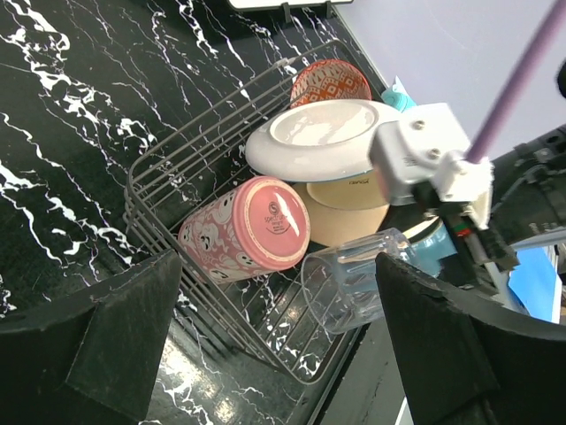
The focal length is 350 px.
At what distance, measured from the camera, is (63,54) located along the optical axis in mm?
372

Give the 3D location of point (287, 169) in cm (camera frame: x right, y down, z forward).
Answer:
(0.4, -4.9, 36.9)

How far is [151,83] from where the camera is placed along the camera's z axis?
42.8 centimetres

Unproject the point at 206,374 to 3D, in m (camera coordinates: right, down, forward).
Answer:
(-0.084, 0.170, 0.368)

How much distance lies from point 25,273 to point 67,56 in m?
0.239

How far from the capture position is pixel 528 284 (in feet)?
3.077

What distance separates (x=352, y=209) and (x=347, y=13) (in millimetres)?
606

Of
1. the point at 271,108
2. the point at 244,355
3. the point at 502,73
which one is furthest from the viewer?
the point at 502,73

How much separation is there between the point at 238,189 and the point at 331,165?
0.361 ft

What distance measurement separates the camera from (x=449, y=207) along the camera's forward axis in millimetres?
172

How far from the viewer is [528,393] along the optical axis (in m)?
0.061

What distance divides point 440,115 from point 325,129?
239 millimetres

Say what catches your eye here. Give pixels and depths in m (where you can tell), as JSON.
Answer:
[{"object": "red-white patterned bowl", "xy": [331, 82], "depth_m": 0.520}, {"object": "dish rack", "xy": [156, 166], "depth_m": 0.394}, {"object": "pink mug", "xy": [248, 227], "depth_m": 0.285}, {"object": "peach plate", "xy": [340, 220], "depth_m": 0.382}, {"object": "white plate", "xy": [311, 141], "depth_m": 0.396}, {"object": "clear glass", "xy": [353, 281]}]

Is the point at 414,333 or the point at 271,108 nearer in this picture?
the point at 414,333

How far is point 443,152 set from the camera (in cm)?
16.6

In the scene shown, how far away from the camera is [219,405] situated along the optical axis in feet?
1.204

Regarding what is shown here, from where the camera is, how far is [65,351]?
0.069 m

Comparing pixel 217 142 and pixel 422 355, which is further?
pixel 217 142
